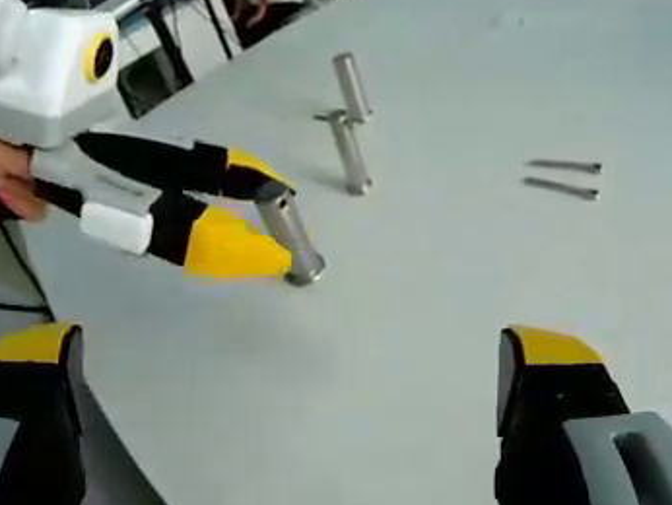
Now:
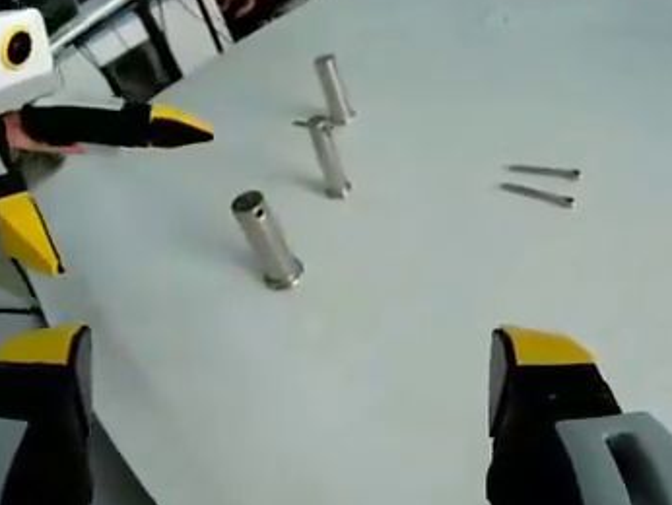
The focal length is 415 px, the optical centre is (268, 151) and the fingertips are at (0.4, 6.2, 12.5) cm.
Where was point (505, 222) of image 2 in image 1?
[527, 217]
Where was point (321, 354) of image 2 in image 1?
[343, 350]
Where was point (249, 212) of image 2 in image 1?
[272, 203]
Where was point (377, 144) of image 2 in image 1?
[395, 143]
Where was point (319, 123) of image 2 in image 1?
[340, 117]
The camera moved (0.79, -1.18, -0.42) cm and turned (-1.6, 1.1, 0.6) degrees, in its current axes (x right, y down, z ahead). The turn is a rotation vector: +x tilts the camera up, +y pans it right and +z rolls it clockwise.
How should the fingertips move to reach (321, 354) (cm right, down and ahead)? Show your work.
Match in image 1: (343, 350)
Lens distortion: too large to triangulate
Depth ≈ 19.8 cm
Right of the camera ≈ 2.8 cm
Down from the camera ≈ 10.7 cm
Offset = (right, down, depth) - fingertips = (2.8, 10.7, 19.8) - (0.4, 6.2, 12.5) = (2.4, 4.5, 7.3) cm
Is that point where the fingertips would close? no
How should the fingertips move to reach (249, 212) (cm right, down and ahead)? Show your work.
Match in image 1: (272, 203)
Lens distortion: small
Corrected for the turn = (272, 203) rotated by (1.6, -1.1, -0.6) degrees = (265, 191)
Disparity in y = 191 - 212 = -21 px
Pixels from centre = 191 - 151 = 40 px
Depth = (focal length × move down - pixels from centre × move ahead) / disparity = (415 × (-1.18) - 40 × (-0.42)) / (-21) = (-489.7 - (-16.8)) / (-21) = -472.9 / (-21) = 22.5 cm
Right of the camera = (x - centre x) × depth / focal length = (249 - 268) × 22.5 / 415 = -1.0 cm
Down from the camera = (y - centre y) × depth / focal length = (212 - 151) × 22.5 / 415 = 3.3 cm
Offset = (right, down, depth) - fingertips = (-1.0, 3.3, 22.5) - (0.4, 6.2, 12.5) = (-1.4, -2.9, 10.0) cm
Is that point where the fingertips would close? no
